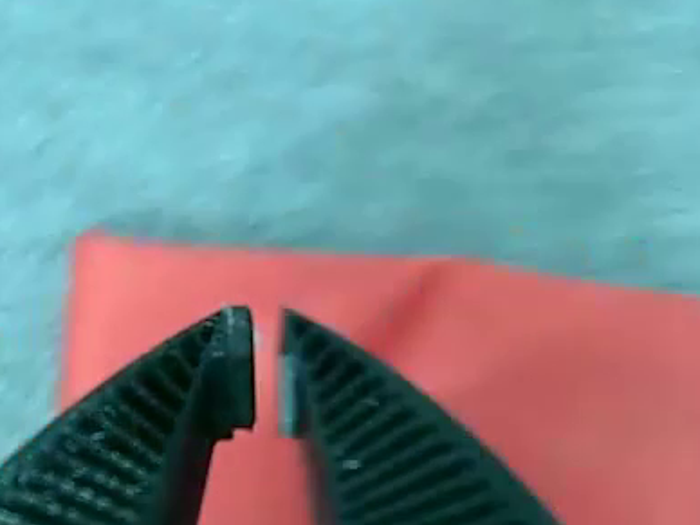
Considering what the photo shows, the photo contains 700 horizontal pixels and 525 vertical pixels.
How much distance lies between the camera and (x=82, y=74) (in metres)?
0.194

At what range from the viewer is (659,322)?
22.5 cm

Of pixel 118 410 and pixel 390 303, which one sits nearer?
pixel 118 410

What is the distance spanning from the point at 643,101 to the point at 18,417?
0.182 metres

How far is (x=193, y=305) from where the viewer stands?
199mm

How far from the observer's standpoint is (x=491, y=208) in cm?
22.0

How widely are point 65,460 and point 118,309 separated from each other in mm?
106

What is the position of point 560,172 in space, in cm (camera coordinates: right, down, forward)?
(5.6, -2.4, 22.5)

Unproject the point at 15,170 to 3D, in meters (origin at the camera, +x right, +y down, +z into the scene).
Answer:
(-0.080, -0.022, 0.190)

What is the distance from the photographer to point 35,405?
191mm

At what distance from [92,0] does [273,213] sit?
69 mm

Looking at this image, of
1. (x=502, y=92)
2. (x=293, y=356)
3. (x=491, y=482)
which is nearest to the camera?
(x=491, y=482)

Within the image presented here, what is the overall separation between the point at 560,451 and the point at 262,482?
0.249 feet

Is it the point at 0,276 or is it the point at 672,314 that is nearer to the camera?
the point at 0,276

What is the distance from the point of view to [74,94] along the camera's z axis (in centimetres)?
19.3

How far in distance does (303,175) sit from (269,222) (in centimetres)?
1.5

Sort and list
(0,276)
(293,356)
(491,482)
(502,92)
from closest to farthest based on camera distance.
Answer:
(491,482) < (293,356) < (0,276) < (502,92)

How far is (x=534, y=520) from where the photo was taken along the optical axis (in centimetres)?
8.8

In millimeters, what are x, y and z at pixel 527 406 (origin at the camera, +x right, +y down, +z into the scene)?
(45, 36, 216)

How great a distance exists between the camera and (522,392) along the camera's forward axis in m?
0.215

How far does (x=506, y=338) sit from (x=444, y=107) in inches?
2.44

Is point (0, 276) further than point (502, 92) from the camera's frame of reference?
No

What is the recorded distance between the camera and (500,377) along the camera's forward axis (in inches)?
8.43
